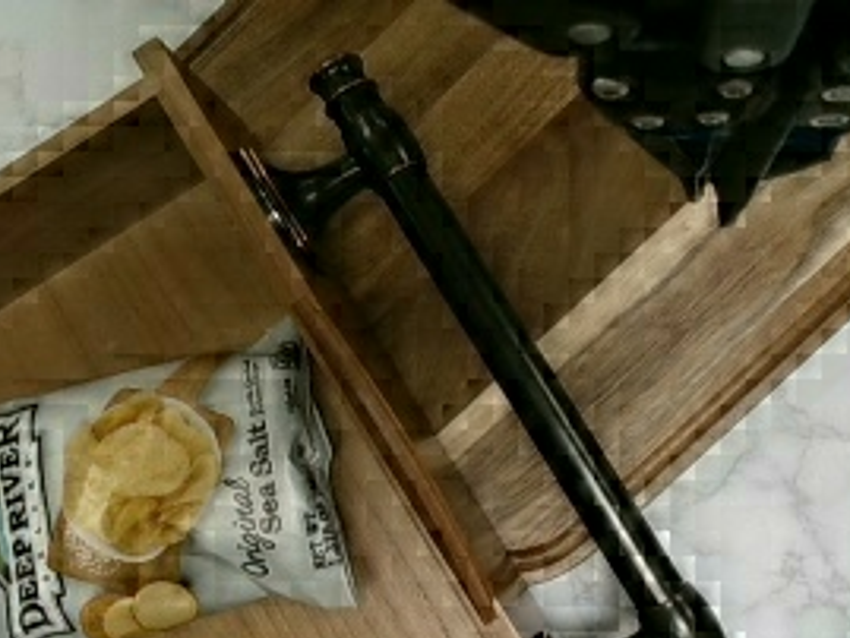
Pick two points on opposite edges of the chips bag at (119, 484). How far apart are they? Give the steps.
Real span ≈ 10.5 cm
Edge pixels: (94, 384), (157, 633)
Span in pixels = sqrt((157 - 94)^2 + (633 - 384)^2) = 257 px
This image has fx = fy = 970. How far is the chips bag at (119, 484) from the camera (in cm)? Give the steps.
Depth = focal length * real span / span in pixels = 970 * 10.5 / 257 = 39.6 cm
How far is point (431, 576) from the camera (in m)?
0.461
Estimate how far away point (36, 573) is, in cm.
39.3
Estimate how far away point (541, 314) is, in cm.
46.1
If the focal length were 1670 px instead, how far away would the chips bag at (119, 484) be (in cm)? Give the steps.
Depth = focal length * real span / span in pixels = 1670 * 10.5 / 257 = 68.2 cm
